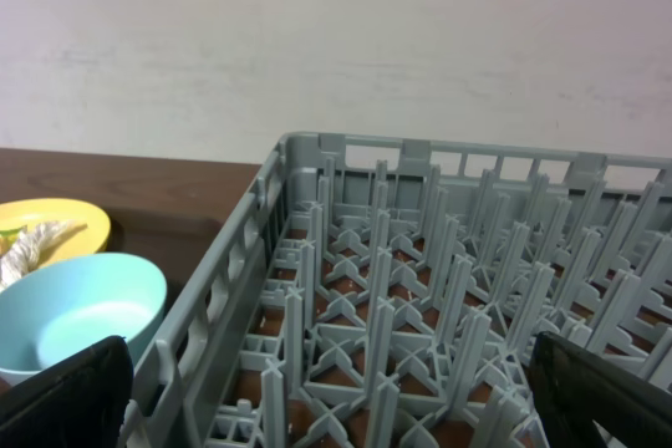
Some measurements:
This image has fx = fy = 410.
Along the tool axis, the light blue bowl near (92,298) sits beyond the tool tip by 0.195m.
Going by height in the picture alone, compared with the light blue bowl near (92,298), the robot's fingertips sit lower.
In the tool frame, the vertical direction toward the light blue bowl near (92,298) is down.
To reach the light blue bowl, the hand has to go left.
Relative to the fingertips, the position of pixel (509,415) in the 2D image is lower.
